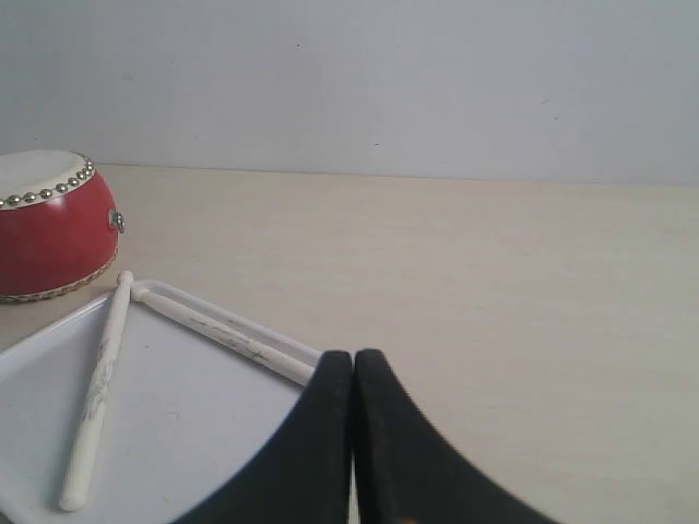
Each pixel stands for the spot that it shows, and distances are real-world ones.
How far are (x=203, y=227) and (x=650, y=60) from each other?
51.2 centimetres

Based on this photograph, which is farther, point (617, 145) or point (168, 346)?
point (617, 145)

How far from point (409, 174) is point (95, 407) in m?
0.463

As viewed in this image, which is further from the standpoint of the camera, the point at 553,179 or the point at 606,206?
the point at 553,179

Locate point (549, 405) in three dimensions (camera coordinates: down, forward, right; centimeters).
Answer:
(11.0, 36.2, 13.5)

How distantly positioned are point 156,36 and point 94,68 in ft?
0.353

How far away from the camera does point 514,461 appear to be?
0.327 meters

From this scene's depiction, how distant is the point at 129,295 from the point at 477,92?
434mm

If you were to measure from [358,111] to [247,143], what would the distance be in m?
0.161

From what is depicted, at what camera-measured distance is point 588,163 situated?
0.651 metres

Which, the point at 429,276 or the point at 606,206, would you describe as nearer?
the point at 429,276

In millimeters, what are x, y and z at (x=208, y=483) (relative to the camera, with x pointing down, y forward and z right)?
(142, 319, -82)

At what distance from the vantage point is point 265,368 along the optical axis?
0.399m

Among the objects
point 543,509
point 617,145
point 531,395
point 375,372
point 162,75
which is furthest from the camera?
point 162,75

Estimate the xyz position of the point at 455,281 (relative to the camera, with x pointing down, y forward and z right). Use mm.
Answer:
(37, 491, 99)

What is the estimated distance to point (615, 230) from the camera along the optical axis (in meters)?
0.558

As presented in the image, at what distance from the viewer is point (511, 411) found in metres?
0.360

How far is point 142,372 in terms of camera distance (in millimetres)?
399

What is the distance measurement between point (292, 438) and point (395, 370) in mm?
323

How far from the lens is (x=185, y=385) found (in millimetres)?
386

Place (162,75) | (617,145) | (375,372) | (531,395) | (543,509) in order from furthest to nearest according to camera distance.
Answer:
(162,75)
(617,145)
(531,395)
(543,509)
(375,372)

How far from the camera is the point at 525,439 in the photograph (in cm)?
34.0

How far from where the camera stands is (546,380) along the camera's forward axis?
382 mm
